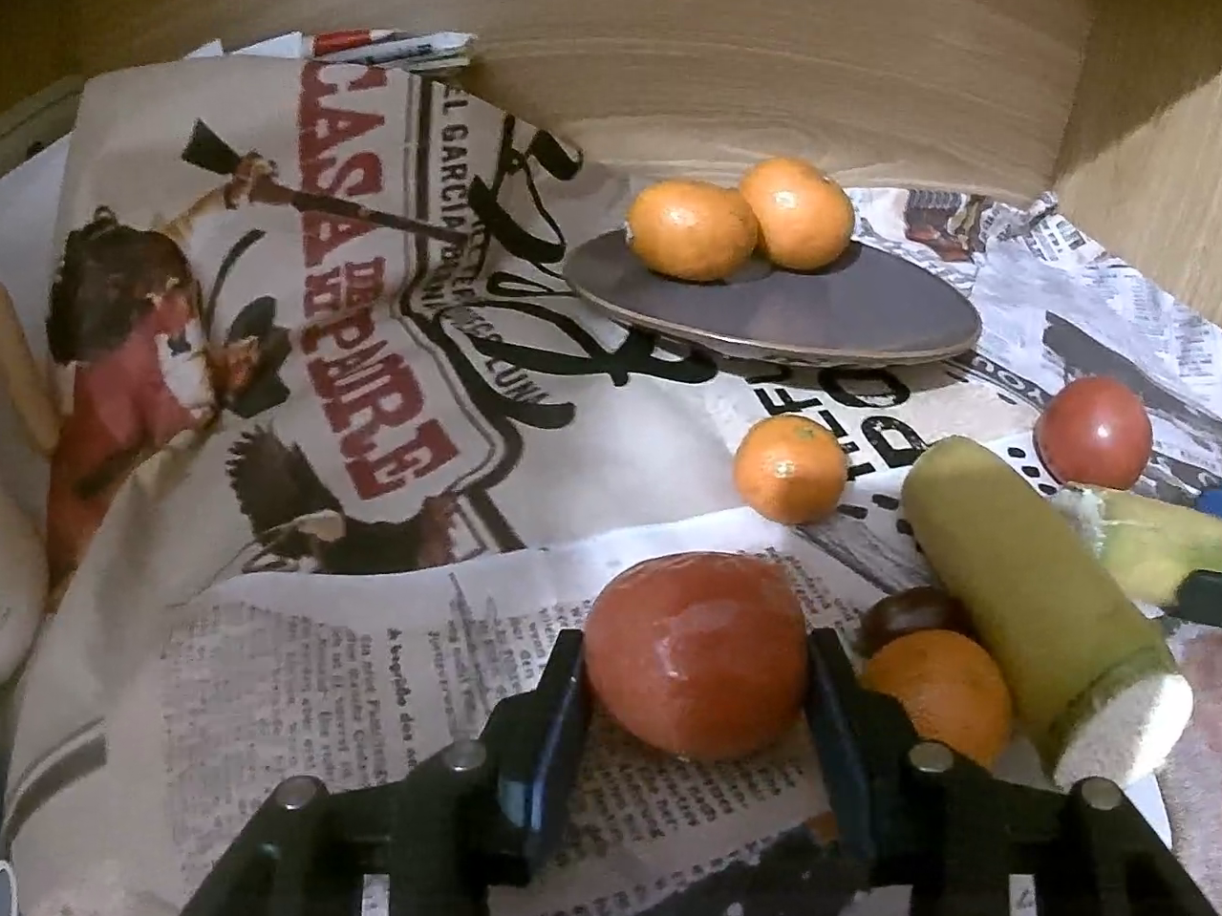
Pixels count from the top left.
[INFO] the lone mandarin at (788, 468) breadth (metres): 0.034
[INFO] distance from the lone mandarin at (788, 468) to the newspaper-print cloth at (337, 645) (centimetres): 13.0
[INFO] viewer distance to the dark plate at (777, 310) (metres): 0.266
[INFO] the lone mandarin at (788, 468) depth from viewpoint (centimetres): 16.5
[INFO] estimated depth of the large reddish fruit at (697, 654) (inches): 3.7
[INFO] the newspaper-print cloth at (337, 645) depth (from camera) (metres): 0.121
